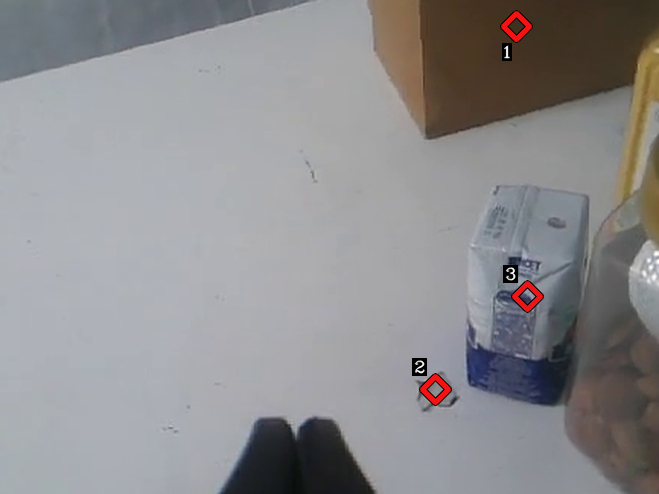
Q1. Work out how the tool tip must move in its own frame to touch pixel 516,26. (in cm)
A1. right: 14.0 cm, then up: 5.1 cm, then forward: 38.6 cm

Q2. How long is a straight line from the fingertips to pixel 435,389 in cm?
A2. 27.7 cm

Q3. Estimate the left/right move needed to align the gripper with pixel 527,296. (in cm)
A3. right: 10.1 cm

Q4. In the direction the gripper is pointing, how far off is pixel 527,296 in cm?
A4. 19.6 cm

